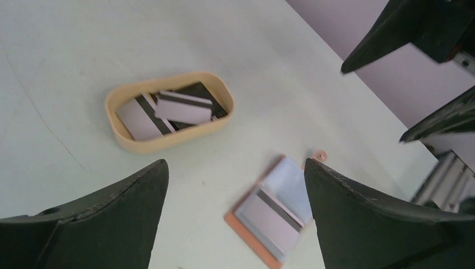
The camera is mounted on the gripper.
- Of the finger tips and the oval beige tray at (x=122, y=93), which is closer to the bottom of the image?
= the finger tips
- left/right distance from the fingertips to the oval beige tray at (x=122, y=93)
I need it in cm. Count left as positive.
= 17.1
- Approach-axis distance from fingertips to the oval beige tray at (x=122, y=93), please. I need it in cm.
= 19.5
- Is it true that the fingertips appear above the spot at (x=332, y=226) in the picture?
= yes
